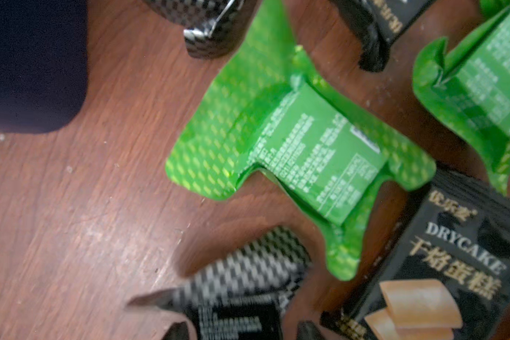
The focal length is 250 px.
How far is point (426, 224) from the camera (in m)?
0.093
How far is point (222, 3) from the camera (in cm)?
8.8
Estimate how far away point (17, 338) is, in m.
0.111
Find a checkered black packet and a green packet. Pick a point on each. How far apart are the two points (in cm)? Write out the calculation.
Checkered black packet: at (213, 15), depth ≈ 9.1 cm
Green packet: at (271, 122), depth ≈ 8.7 cm
Offset in the image plane ≈ 4.3 cm
Depth offset = 9.1 - 8.7 = 0.4 cm
Total distance = √(offset in the image plane² + depth offset²) = √(4.3² + 0.4²) = 4.3 cm
